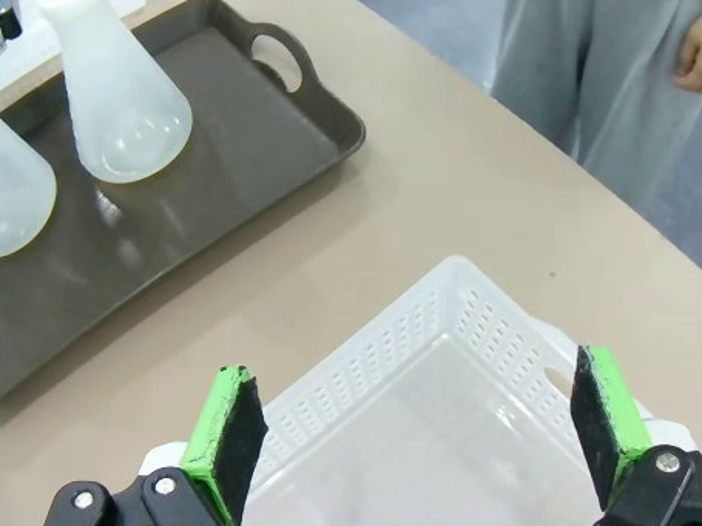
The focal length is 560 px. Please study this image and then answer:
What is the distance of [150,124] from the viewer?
1.343 ft

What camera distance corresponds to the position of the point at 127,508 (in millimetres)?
94

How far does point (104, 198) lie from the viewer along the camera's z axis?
43.8 cm

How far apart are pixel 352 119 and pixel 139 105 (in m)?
0.166

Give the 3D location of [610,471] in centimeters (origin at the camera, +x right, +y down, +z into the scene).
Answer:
(5.0, 4.1, 9.6)

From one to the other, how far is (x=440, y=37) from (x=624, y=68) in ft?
4.198

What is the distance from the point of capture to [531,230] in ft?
1.310

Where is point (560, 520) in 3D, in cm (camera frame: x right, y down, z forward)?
(12.3, 15.8, 29.8)

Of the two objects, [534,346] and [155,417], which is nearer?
[534,346]

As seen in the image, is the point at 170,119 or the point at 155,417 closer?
the point at 155,417

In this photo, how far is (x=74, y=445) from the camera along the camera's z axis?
0.342 m

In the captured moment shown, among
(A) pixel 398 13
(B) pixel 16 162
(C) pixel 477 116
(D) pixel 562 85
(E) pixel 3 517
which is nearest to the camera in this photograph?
(E) pixel 3 517

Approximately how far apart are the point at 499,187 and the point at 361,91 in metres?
0.154

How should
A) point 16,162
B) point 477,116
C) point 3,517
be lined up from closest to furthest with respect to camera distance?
point 3,517
point 16,162
point 477,116

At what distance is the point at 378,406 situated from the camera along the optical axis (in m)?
0.344

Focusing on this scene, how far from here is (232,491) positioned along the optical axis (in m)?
0.111

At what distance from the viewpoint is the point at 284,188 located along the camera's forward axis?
42.9cm

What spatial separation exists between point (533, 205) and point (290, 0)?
1.151 feet

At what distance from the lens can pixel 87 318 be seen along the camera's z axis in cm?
38.5

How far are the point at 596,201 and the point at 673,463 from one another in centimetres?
36.2

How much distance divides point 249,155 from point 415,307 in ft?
0.703

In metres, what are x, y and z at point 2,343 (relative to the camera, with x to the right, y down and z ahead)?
(-0.275, 0.064, 0.379)

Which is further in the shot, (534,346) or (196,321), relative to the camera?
(196,321)
